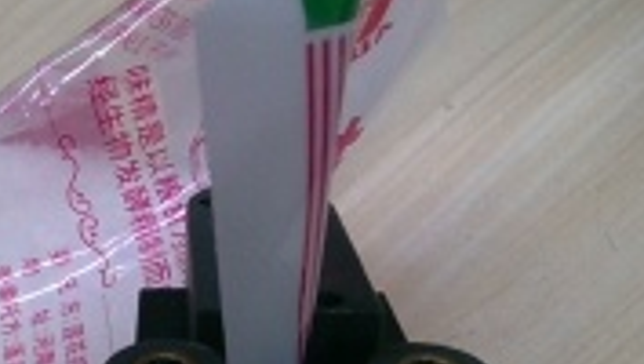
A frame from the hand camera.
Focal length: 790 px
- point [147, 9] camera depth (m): 0.248
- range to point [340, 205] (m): 0.199
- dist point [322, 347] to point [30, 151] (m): 0.151
